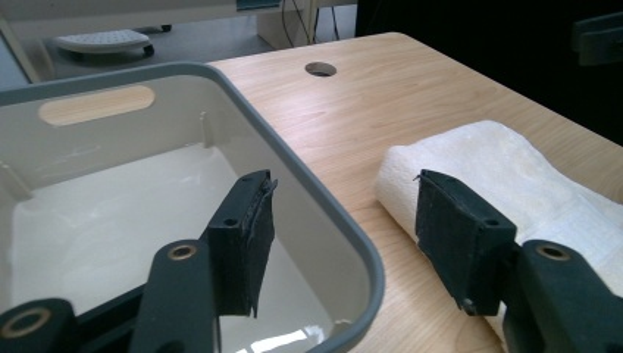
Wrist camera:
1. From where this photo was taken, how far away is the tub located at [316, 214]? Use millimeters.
I'd estimate 192mm.
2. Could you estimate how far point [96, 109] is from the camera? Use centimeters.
It's about 28.5cm away.
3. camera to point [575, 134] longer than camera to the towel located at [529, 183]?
Yep
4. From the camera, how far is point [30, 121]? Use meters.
Somewhere near 0.245m.
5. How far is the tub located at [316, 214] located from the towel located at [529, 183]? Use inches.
8.3in or so.
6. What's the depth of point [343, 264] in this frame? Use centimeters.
Maybe 18.0cm.
